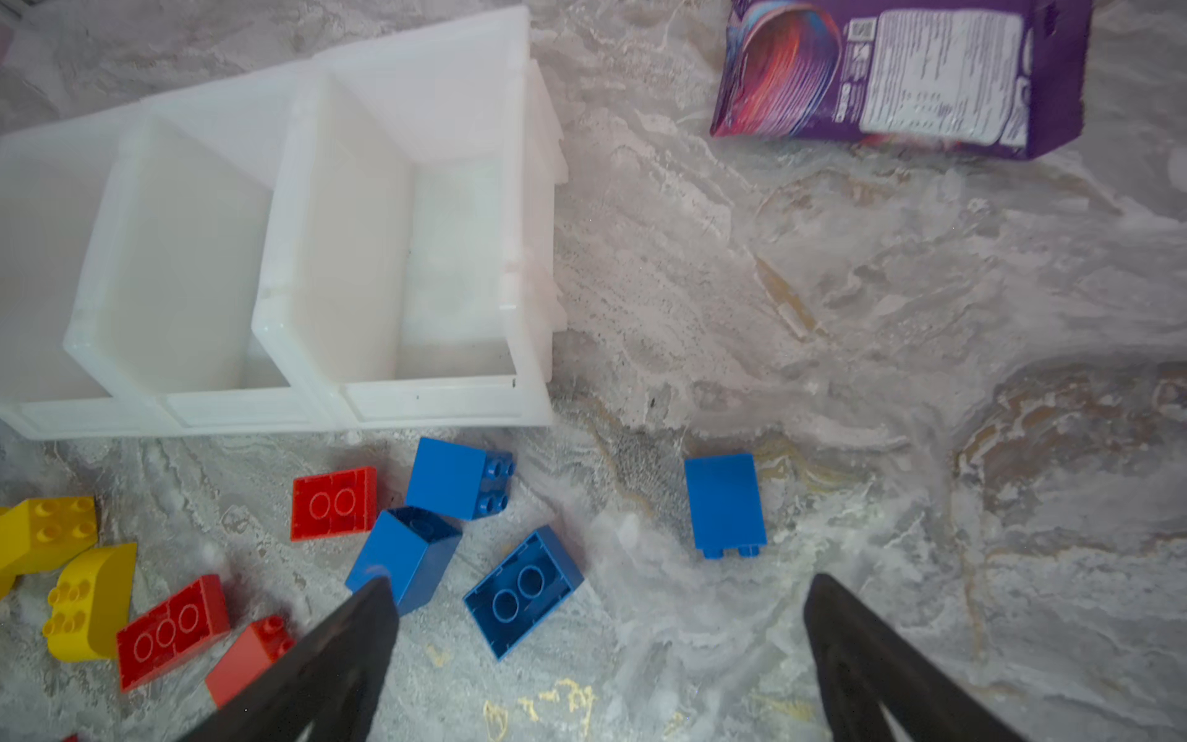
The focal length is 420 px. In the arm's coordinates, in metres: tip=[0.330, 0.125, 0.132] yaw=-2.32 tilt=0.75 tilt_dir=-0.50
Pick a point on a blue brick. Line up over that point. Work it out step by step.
Blue brick: pixel (722, 504)
Going straight down, the gripper lands at: (647, 530)
Error right in the image ≈ 0.037 m
Error up in the image ≈ 0.012 m
Image right, in the arm's axes = (cos(yaw), sin(yaw)) = (cos(-2.32), sin(-2.32)) = (-0.681, -0.732)
Image up, in the arm's axes = (-sin(yaw), cos(yaw)) = (0.732, -0.681)
Move = error right × image right + error up × image up = 0.037 × (-0.681, -0.732) + 0.012 × (0.732, -0.681) = (-0.016, -0.035) m
Goal = tip + move = (0.330, 0.125) + (-0.016, -0.035) = (0.314, 0.090) m
Distance to move = √((-0.016)² + (-0.035)²) = 0.038 m
Lined up already (within 0.02 m)? 0.038 ≥ 0.02, so no
